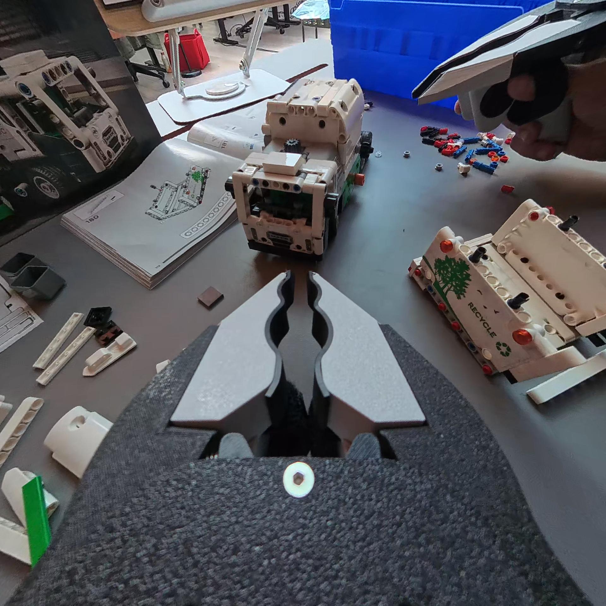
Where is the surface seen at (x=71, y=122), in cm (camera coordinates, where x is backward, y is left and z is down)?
(-27.6, 25.1, -19.6)

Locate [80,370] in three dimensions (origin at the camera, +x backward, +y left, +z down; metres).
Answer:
(-0.189, 0.165, 0.050)

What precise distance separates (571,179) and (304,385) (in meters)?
0.35

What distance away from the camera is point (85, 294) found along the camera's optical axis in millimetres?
231

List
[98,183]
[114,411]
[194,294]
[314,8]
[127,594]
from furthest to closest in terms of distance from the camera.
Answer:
[314,8] → [98,183] → [194,294] → [114,411] → [127,594]

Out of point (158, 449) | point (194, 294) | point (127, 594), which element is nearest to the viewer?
point (127, 594)

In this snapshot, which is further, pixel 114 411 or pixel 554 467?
pixel 114 411

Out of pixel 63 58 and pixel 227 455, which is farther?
pixel 63 58

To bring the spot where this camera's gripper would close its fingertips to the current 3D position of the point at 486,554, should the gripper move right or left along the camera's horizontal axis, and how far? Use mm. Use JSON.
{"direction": "right", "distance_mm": 30}

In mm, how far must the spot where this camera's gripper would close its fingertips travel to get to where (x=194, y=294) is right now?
116

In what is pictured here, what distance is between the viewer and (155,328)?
204 millimetres

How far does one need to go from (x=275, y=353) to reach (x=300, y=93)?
21.0 centimetres

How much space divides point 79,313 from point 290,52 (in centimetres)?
73.8

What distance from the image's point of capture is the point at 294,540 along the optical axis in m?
0.04

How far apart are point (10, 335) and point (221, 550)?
28.4 centimetres

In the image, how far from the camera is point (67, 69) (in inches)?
10.09

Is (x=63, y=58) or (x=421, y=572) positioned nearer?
(x=421, y=572)

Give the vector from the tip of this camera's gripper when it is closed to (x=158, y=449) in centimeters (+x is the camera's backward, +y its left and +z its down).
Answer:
(9.5, 3.3, 4.8)

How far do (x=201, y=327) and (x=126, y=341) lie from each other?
55 millimetres

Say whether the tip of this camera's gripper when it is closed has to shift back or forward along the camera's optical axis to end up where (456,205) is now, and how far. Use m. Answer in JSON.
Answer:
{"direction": "forward", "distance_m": 0.104}

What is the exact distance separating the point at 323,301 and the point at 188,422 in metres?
0.07

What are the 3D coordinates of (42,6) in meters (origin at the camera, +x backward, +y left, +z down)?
(-0.227, 0.233, -0.265)

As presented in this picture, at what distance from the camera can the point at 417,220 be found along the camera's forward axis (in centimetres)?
24.9

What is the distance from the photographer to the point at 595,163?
10.84 inches

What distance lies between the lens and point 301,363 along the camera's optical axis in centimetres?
17.9

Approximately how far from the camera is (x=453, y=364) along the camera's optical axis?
6.67 inches

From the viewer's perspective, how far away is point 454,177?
283 millimetres
